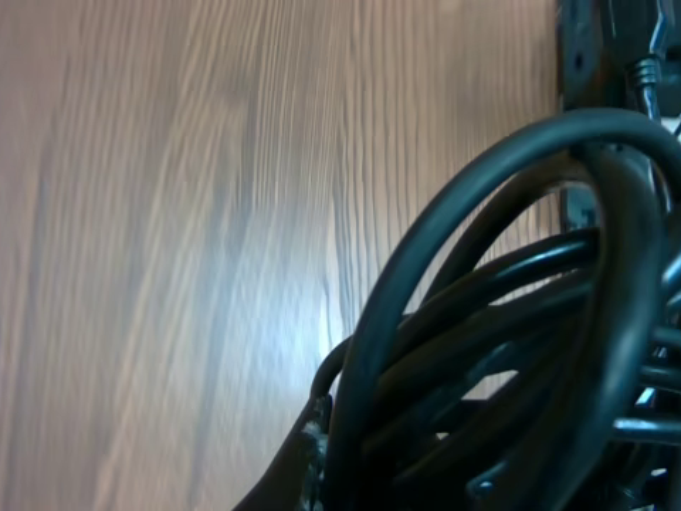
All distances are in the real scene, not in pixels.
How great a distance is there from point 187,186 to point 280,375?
0.631 feet

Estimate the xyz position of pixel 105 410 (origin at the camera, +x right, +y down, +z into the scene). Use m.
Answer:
(-0.193, 0.128, 0.394)

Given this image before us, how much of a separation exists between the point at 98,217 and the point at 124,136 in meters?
0.082

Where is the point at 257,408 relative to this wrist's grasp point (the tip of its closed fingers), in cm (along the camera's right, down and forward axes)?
(-7.3, 9.1, 28.7)

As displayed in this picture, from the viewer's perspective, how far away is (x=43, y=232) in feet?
1.437

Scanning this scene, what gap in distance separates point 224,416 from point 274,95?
0.295 meters

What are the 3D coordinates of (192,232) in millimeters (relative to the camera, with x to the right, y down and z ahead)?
(-132, -21, 424)

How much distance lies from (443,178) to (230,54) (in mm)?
245

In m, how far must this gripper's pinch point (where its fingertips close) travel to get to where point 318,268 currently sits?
0.312

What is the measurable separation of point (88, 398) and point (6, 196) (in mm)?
208

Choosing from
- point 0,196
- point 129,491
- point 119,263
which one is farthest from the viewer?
point 0,196

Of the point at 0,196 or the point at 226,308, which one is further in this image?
the point at 0,196

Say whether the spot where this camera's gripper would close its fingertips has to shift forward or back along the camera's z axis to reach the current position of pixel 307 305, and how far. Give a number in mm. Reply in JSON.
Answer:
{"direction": "forward", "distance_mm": 303}

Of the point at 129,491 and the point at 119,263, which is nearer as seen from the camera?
the point at 129,491

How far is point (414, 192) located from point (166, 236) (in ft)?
0.744

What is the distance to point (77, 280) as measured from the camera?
0.424 metres

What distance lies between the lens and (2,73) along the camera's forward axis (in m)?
0.485

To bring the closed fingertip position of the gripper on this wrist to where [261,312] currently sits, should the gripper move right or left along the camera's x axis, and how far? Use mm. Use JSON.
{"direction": "left", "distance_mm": 73}

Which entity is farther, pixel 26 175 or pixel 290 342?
pixel 26 175

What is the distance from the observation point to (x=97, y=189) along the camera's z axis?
44.3 cm

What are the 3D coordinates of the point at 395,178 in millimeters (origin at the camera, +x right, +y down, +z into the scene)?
(50, -70, 419)

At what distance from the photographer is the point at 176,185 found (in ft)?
1.434

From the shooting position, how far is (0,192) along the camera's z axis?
452 mm

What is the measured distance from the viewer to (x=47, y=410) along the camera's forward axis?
398 millimetres

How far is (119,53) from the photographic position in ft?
1.569

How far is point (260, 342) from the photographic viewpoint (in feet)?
1.295

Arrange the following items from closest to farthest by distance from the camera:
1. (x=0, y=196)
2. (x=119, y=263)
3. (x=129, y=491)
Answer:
(x=129, y=491) → (x=119, y=263) → (x=0, y=196)
